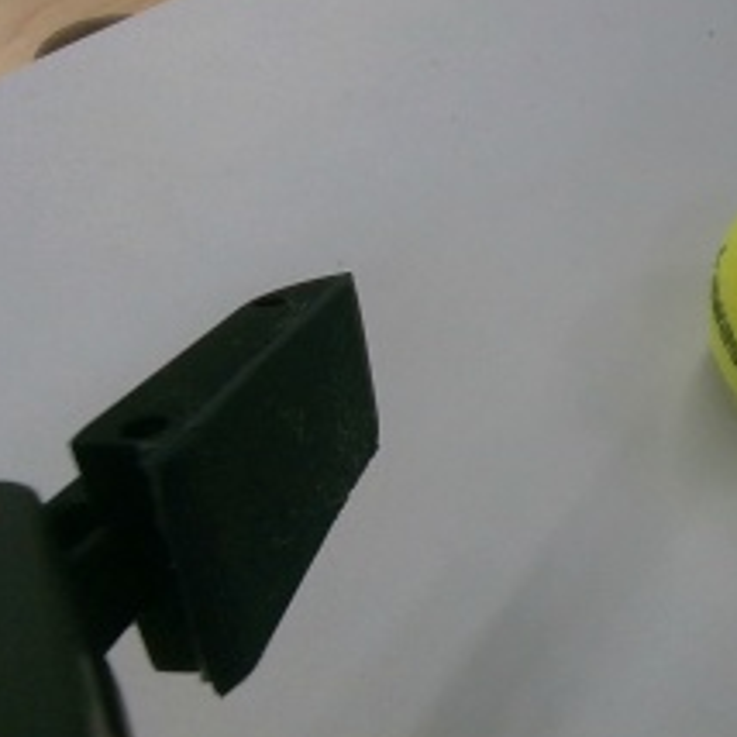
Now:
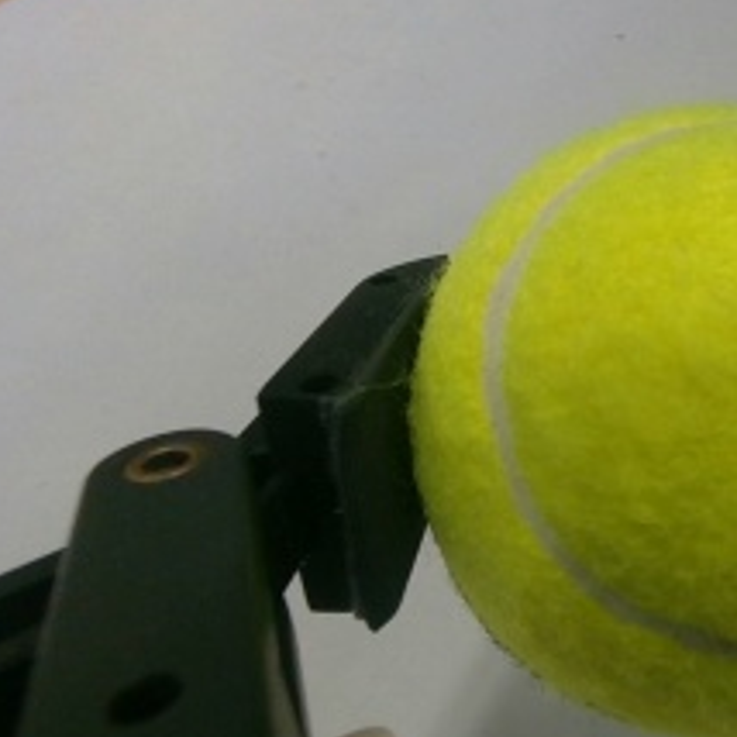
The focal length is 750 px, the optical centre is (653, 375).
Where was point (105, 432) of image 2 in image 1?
hidden
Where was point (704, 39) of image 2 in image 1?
out of view
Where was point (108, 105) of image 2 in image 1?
[274, 72]
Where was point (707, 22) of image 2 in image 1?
out of view
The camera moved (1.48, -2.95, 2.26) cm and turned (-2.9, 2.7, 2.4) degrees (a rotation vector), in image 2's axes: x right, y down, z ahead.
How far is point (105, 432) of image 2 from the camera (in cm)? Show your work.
In image 1: hidden, so can't triangulate
Depth by eye: about 16.4 cm
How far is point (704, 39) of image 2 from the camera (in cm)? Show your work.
In image 1: out of view, so can't triangulate
Depth by eye: about 26.9 cm
